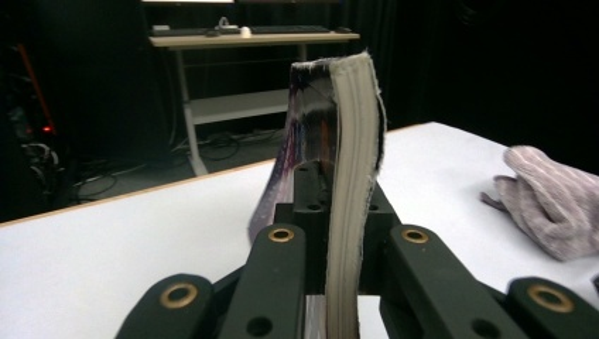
The range from the camera to point column 62, row 290 is 27 cm.
From the viewpoint of this photo, point column 548, row 144 is 111 cm away.
The actual distance between point column 127, row 174 and point column 548, row 144 is close to 197 cm.
Looking through the camera, point column 127, row 174 is about 171 cm away.
